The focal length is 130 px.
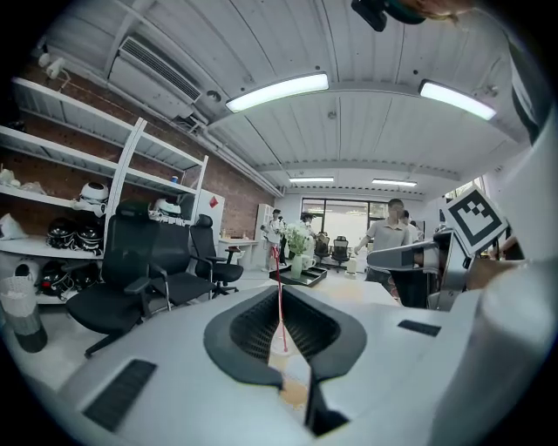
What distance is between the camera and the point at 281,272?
0.741 metres

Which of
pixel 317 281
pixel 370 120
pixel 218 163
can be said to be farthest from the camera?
pixel 218 163

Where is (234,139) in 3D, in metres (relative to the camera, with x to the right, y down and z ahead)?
(-0.962, -1.775, 2.488)

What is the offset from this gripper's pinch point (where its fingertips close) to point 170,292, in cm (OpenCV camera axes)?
(-88.3, 51.6, 70.1)

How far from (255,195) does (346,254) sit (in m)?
3.523

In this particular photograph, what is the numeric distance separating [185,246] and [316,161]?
3168 mm

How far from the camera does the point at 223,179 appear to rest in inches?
110.92

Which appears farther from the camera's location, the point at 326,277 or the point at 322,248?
the point at 322,248

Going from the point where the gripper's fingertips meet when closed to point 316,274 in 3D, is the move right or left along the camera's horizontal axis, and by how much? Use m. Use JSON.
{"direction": "right", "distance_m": 0.212}

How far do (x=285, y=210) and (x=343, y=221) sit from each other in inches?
85.85

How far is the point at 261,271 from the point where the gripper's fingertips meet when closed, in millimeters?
3230

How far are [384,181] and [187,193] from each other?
3968mm

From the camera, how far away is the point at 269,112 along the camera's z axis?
5.708 ft

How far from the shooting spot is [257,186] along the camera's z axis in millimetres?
4152

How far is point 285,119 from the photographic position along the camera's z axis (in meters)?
1.868

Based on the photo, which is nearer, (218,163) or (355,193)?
(218,163)

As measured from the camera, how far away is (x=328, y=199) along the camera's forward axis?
182.49 inches

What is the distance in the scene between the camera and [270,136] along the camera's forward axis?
232.6 cm

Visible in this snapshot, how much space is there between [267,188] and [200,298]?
374.1 centimetres

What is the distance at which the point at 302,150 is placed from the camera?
2675mm

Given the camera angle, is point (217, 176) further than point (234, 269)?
Yes

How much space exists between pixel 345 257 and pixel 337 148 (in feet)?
10.455

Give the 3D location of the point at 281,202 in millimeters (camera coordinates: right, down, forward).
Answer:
(91, -772, 5136)

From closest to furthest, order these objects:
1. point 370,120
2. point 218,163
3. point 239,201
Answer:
point 370,120
point 218,163
point 239,201

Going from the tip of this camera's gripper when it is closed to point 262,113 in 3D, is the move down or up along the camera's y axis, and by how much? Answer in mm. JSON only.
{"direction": "up", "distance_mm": 1808}

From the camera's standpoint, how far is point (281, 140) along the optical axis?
2436 millimetres

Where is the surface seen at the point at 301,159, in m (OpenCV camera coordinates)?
(0.556, -1.553, 3.076)
